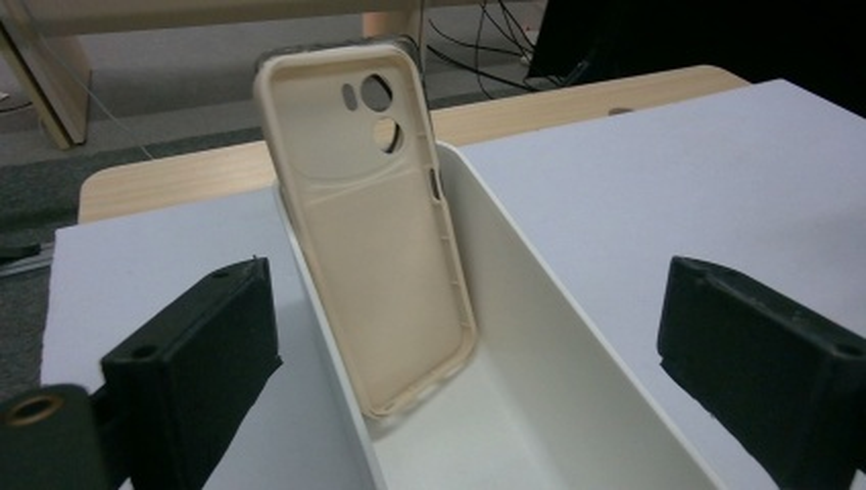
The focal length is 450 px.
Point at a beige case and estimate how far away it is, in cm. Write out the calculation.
Pixel: (338, 94)
Endpoints: (327, 49), (415, 398)
Size in pixels = √((415 − 327)² + (398 − 49)²) = 360 px
True size ≈ 17.2 cm
Distance = focal length × true size ÷ size in pixels = 450 × 17.2 ÷ 360 = 21.5 cm
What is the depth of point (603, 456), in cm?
17.7
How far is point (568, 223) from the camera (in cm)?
35.0
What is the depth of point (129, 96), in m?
1.651
